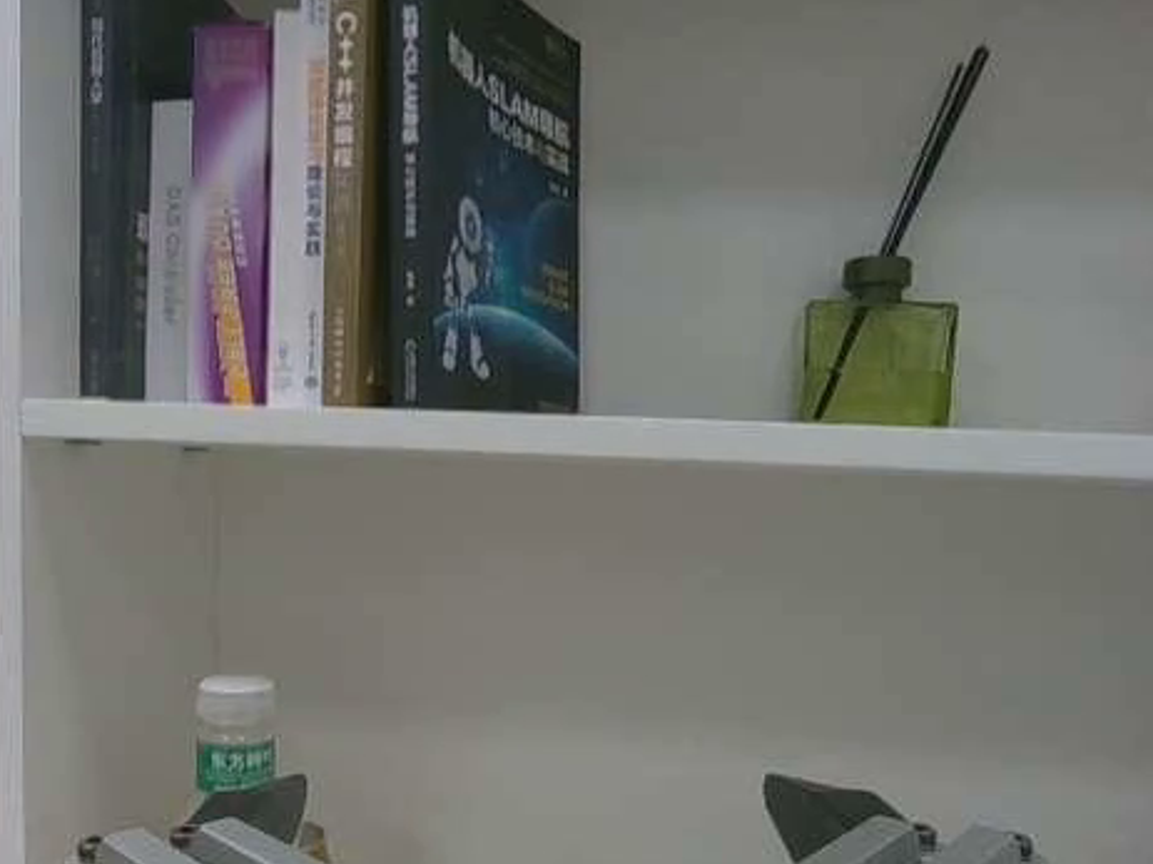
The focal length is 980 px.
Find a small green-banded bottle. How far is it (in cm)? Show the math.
Location: (895, 374)
Opposite edges: (804, 336), (953, 345)
Span in the image = sqrt((953 - 804)^2 + (345 - 336)^2) = 149 px
Physical span ≈ 8.8 cm
Depth = focal length * physical span / span in the image = 980 * 8.8 / 149 = 57.9 cm
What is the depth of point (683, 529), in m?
0.668
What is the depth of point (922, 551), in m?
0.647
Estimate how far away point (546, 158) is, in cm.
60.6
